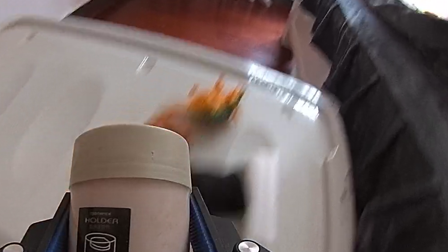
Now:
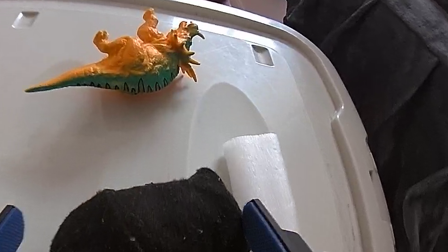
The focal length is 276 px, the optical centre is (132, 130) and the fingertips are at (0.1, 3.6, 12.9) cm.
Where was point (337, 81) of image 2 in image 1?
[339, 133]
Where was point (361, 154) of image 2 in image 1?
[340, 183]
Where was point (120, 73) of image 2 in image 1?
[199, 113]
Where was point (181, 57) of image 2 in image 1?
[232, 109]
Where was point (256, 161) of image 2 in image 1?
[262, 177]
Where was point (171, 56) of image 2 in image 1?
[226, 108]
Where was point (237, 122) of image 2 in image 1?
[258, 152]
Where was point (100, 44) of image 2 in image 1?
[191, 96]
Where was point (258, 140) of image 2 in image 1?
[267, 164]
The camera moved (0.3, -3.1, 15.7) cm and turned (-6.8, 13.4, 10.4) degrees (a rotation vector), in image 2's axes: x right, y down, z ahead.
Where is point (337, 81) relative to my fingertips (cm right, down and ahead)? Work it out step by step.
In image 1: (339, 133)
Lens distortion: too large to triangulate
Estimated depth ≈ 22.8 cm
Right of the camera ≈ 21.7 cm
Down from the camera ≈ -5.2 cm
From the fingertips = (right, down, depth) − fingertips = (21.7, -5.2, 22.8) − (0.1, 3.6, 12.9) = (21.6, -8.8, 9.9) cm
Between the fingers? no
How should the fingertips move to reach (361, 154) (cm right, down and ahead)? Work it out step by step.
In image 1: (340, 183)
Lens distortion: significant, but it mostly cancels in the depth
Corrected for the turn = (340, 183) rotated by (6.8, -13.4, -10.4) degrees = (254, 117)
Parallax in x = 254 − 361 = -107 px
Pixels from centre = 254 − 132 = 122 px
Depth = (focal length × move right − pixels from centre × move ahead) ÷ parallax = (276 × 0.3 − 122 × 15.7) ÷ (-107) = (82.8 − 1915.4) ÷ (-107) = -1832.6 ÷ (-107) = 17.1 cm
Right of the camera ≈ 19.3 cm
Down from the camera ≈ 2.0 cm
From the fingertips = (right, down, depth) − fingertips = (19.3, 2.0, 17.1) − (0.1, 3.6, 12.9) = (19.2, -1.6, 4.2) cm
Between the fingers? no
